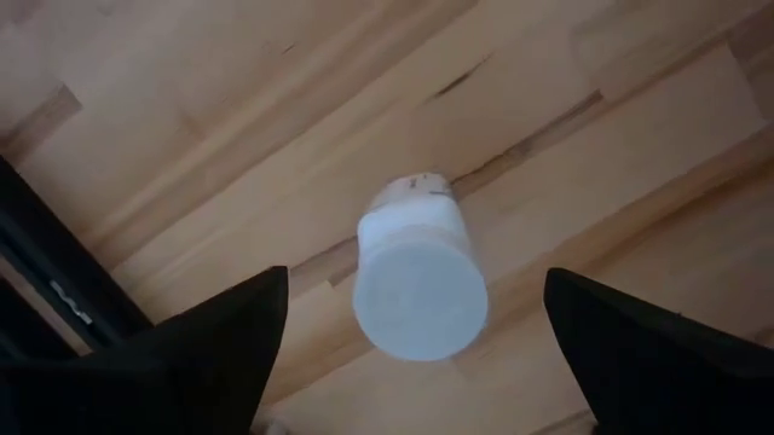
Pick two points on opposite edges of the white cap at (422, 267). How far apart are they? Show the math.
True span ≈ 3.5 cm
Endpoints: (353, 292), (472, 250)
Span in pixels = √((472 - 353)² + (292 - 250)²) = 126 px
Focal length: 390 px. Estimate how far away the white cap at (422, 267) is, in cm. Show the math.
Distance from the camera = focal length · true span / span in pixels = 390 · 3.5 / 126 = 10.8 cm
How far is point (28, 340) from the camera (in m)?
0.212
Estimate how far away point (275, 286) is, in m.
0.093
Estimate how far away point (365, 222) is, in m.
0.135
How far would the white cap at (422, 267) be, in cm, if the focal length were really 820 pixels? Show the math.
Distance from the camera = focal length · true span / span in pixels = 820 · 3.5 / 126 = 22.8 cm
